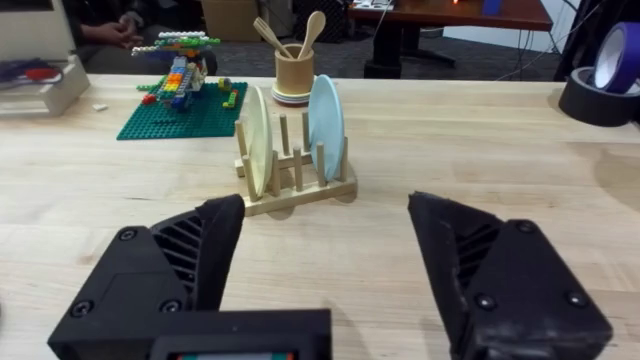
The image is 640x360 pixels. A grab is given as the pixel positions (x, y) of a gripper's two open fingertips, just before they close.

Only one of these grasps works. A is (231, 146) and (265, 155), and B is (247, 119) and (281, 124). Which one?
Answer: B

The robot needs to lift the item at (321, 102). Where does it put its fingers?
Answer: [[255, 127], [345, 120]]

